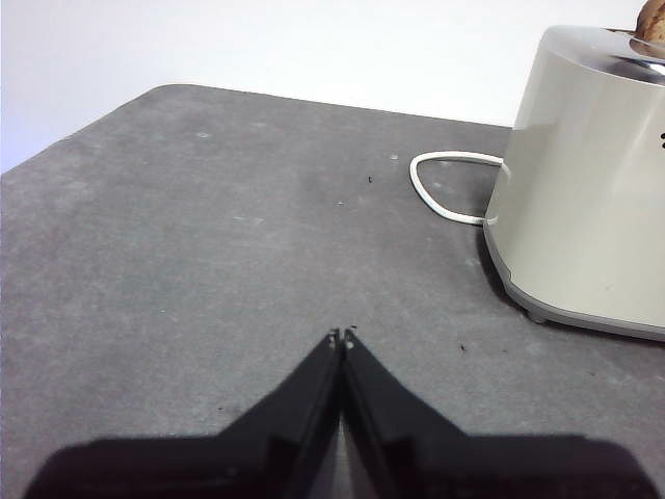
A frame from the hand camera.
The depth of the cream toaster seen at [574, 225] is 29 cm.
